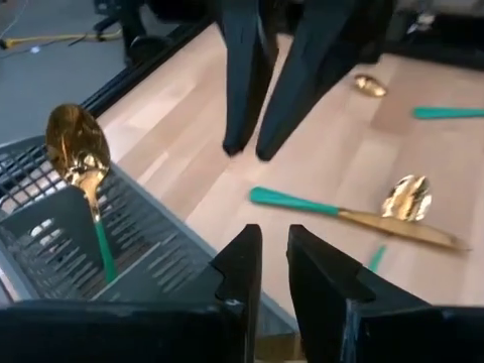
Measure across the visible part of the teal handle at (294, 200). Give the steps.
True size ≈ 10.2 cm
Opposite edges: (250, 193), (337, 207)
Apparent size = √((337 − 250)² + (207 − 193)²) = 88 px
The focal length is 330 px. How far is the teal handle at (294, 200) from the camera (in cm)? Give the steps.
Depth = focal length × true size / apparent size = 330 × 10.2 / 88 = 38.2 cm
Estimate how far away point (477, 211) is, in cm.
35.4
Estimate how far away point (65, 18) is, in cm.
302.0
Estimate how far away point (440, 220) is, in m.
0.351
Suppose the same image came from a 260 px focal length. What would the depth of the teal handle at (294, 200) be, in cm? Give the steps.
Depth = focal length × true size / apparent size = 260 × 10.2 / 88 = 30.1 cm
